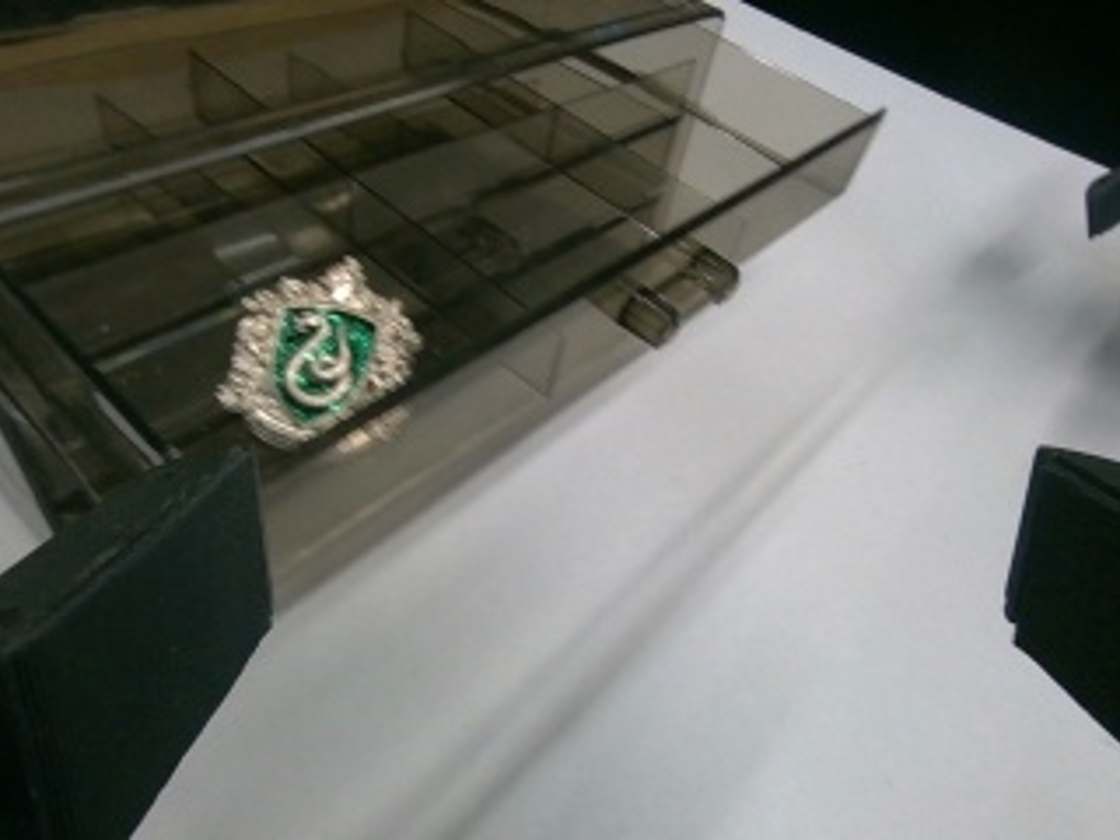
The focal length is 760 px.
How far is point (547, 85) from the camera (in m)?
0.21
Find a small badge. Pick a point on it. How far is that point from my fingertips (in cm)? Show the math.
Where the fingertips would meet: at (635, 470), depth ≈ 11.4 cm
Small badge: at (327, 337), depth ≈ 14.5 cm
Ahead = object depth - fingertip depth = 14.5 - 11.4 = 3.1 cm
Right of the fingertips ≈ -5.6 cm
Down from the fingertips ≈ -2.3 cm
Distance = √(ahead² + right² + down²) = √(3.1² + (-5.6)² + (-2.3)²) = 6.8 cm
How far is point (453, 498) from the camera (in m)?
0.23
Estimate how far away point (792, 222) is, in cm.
22.9
